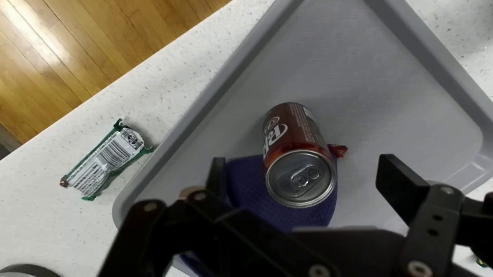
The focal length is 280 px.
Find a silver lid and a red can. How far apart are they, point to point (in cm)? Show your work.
Silver lid: at (300, 180), depth ≈ 21.7 cm
Red can: at (298, 161), depth ≈ 21.1 cm
Offset across the image ≈ 1.6 cm
Depth offset = 21.7 − 21.1 = 0.6 cm
Straight-line distance = √(offset across the image² + depth offset²) = √(1.6² + 0.6²) = 1.7 cm
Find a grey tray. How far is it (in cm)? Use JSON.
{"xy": [348, 57], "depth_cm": 27.7}
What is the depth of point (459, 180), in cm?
32.7
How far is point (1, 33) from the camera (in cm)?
111.9
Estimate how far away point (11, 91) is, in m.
1.22
